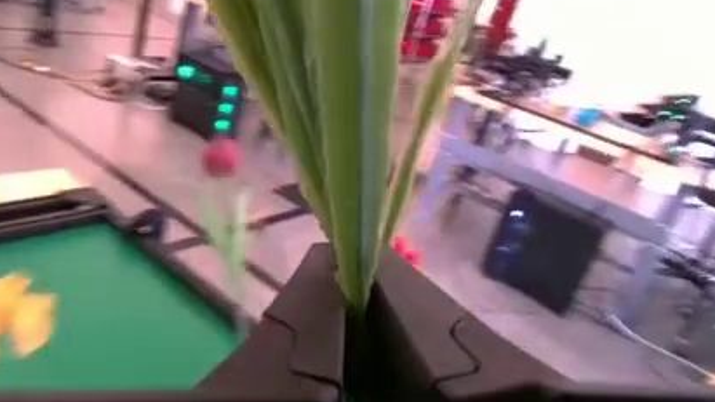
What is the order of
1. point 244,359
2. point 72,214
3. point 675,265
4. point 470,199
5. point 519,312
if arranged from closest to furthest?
point 244,359 → point 72,214 → point 519,312 → point 675,265 → point 470,199

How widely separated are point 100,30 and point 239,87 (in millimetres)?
2222

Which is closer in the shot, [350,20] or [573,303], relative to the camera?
[350,20]

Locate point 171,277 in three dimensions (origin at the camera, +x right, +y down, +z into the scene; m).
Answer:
(-0.250, 0.102, 0.740)

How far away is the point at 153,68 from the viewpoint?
4.198 m

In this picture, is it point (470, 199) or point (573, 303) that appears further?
point (470, 199)

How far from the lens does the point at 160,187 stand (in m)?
2.881

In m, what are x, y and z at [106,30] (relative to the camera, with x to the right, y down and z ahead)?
(-2.354, -1.601, 5.007)

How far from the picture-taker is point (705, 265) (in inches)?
129.70

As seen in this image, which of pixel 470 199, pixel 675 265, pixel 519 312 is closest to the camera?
pixel 519 312

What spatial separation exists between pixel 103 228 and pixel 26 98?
130.62 inches

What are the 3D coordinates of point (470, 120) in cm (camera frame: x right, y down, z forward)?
(64.6, -47.1, 336.5)

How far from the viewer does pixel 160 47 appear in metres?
4.616

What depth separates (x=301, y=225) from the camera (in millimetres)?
2892

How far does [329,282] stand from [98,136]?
355.0cm

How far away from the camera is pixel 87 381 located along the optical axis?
0.544 m

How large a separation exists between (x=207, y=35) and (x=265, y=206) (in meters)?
1.649

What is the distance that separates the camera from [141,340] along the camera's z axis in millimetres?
618

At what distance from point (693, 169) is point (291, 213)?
2.060 m

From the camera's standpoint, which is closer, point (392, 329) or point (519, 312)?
point (392, 329)

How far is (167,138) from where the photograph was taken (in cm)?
350.7

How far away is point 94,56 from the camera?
4.545m

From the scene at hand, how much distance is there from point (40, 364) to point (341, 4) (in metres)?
0.594
